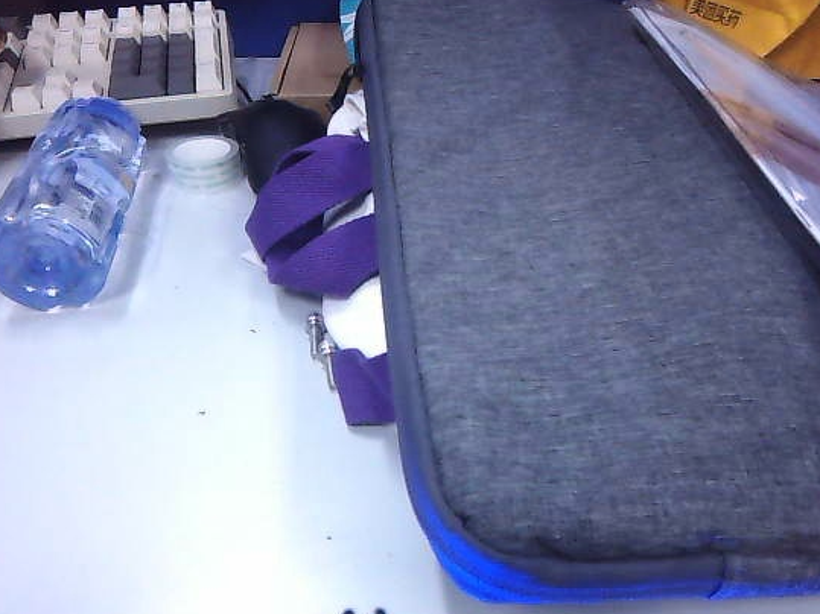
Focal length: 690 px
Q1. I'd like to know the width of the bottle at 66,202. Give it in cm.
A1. Looks like 5.8cm.

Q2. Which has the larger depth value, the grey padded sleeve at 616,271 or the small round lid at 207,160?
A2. That's the small round lid.

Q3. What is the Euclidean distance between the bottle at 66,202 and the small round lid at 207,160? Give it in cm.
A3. Approximately 12.7cm.

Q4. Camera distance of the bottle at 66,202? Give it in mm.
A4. Somewhere near 330mm.

